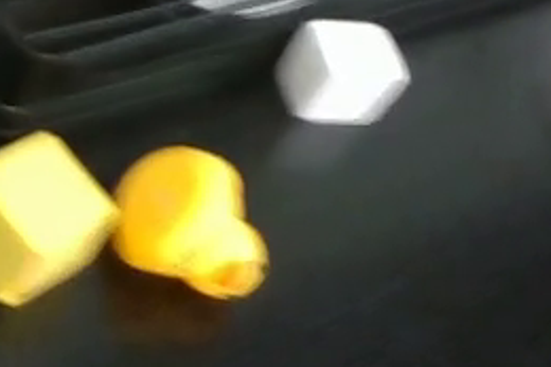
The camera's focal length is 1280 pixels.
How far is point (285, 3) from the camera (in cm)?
54.3
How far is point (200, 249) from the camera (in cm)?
43.3
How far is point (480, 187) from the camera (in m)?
0.548
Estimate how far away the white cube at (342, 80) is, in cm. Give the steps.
Real size ≈ 4.2 cm
Edges: (340, 122), (346, 22)
Size in pixels = sqrt((346 - 340)^2 + (122 - 22)^2) = 100 px
Distance = focal length * real size / size in pixels = 1280 * 4.2 / 100 = 53.8 cm
